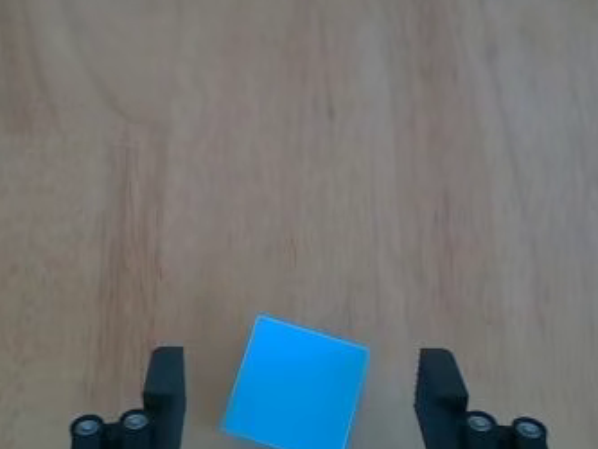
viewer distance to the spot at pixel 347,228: 22.6 centimetres.
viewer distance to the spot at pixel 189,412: 20.7 centimetres.
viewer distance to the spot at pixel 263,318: 18.5 centimetres.
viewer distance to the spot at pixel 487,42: 24.9 centimetres.
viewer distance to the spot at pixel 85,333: 21.6 centimetres.
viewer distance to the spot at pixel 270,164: 23.4 centimetres.
